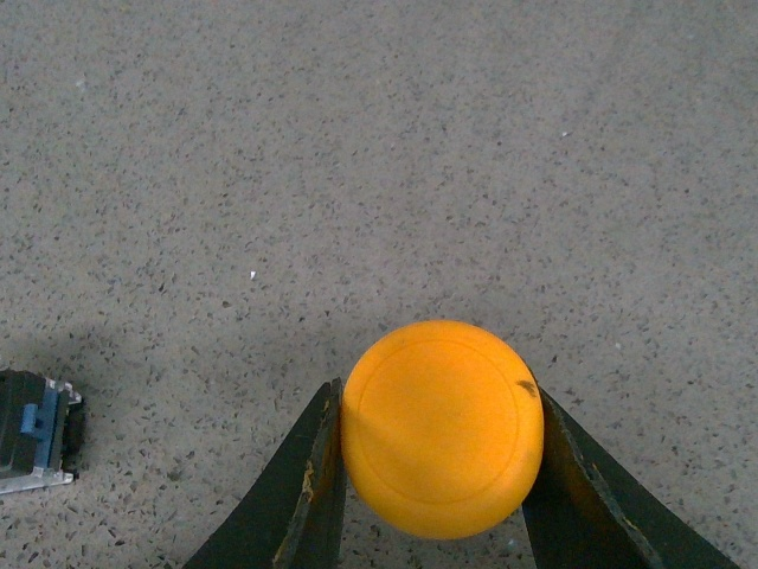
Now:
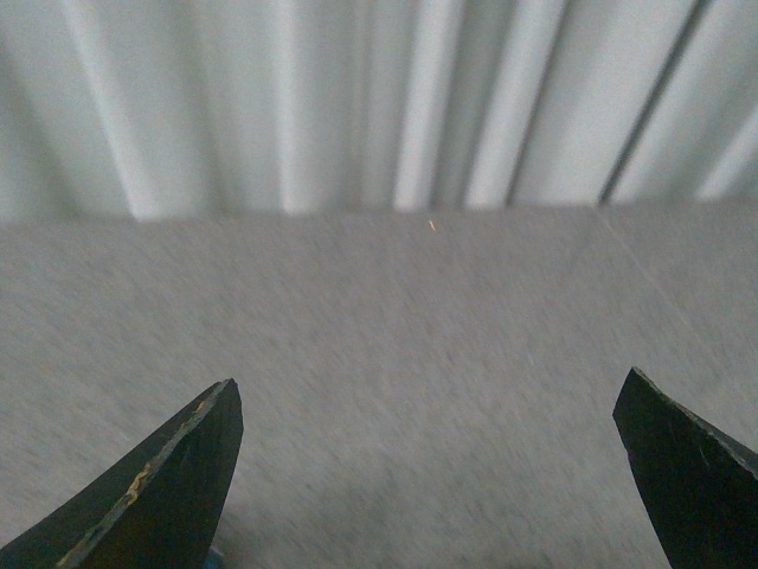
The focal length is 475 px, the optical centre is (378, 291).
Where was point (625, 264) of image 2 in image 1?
[713, 8]
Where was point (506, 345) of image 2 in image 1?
[529, 115]
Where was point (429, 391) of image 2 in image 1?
[412, 176]
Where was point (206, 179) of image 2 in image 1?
out of view
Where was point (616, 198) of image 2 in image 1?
out of view
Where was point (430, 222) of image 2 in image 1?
out of view
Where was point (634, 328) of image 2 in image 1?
[720, 93]
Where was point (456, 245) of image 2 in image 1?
out of view
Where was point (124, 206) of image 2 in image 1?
out of view
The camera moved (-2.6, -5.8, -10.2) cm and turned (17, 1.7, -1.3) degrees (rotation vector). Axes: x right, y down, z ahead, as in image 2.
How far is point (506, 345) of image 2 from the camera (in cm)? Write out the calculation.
Match in image 1: (529, 115)
Lens distortion: small
With the camera's turn undone = (529, 115) rotated by (-17, -1.7, 1.3) degrees = (507, 267)
Disparity in y = 267 - 345 = -78 px
Pixels from centre = 267 - 291 = -24 px
Depth = (focal length · move down - pixels from centre · move ahead) / disparity = (475 · (-5.8) - (-24) · (-10.2)) / (-78) = (-2755 - 244.8) / (-78) = -2999.8 / (-78) = 38.5 cm
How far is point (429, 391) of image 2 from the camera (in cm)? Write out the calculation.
Match in image 1: (412, 176)
Lens distortion: small
With the camera's turn undone = (412, 176) rotated by (-17, -1.7, 1.3) degrees = (398, 320)
Disparity in y = 320 - 391 = -71 px
Pixels from centre = 320 - 291 = 29 px
Depth = (focal length · move down - pixels from centre · move ahead) / disparity = (475 · (-5.8) - 29 · (-10.2)) / (-71) = (-2755 - (-295.8)) / (-71) = -2459.2 / (-71) = 34.6 cm
